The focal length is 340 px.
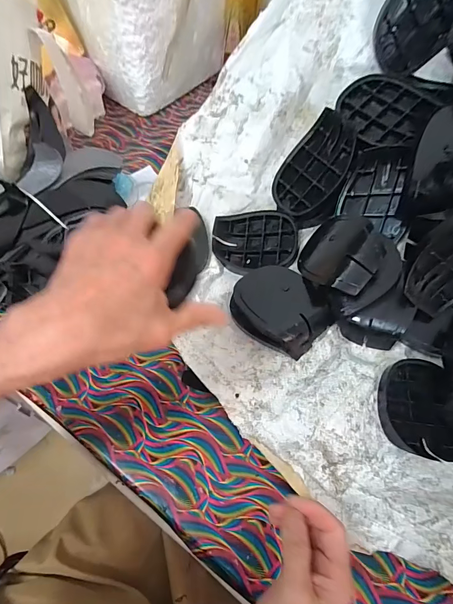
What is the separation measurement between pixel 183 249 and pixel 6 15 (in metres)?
0.432

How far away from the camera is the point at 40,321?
209 mm

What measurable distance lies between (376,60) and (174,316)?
0.536m

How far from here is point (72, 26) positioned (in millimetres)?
718

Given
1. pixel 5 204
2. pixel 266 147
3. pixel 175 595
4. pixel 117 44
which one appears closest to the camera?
pixel 175 595

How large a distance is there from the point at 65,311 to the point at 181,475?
0.243 meters

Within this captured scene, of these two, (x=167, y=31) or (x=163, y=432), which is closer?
(x=163, y=432)

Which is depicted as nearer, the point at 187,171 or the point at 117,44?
the point at 187,171

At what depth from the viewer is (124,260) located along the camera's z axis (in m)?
0.228

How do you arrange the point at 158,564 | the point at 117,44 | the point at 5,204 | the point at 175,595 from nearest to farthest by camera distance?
1. the point at 175,595
2. the point at 158,564
3. the point at 5,204
4. the point at 117,44

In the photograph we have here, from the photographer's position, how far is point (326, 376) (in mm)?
423

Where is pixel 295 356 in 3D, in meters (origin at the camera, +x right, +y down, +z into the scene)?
(0.088, 0.080, 0.447)

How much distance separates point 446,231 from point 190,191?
36.2 centimetres

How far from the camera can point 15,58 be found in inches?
19.50

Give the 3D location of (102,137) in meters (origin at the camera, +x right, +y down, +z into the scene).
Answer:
(-0.240, -0.289, 0.714)

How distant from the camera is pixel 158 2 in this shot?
2.181 feet

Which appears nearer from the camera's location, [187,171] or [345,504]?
[345,504]

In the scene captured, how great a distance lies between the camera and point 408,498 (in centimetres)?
34.8

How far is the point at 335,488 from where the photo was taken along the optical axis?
35.4cm

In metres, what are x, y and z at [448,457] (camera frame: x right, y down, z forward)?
(0.253, 0.183, 0.377)

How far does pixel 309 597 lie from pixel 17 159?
2.107 feet

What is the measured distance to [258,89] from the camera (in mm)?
592

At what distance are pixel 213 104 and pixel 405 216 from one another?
0.350 m
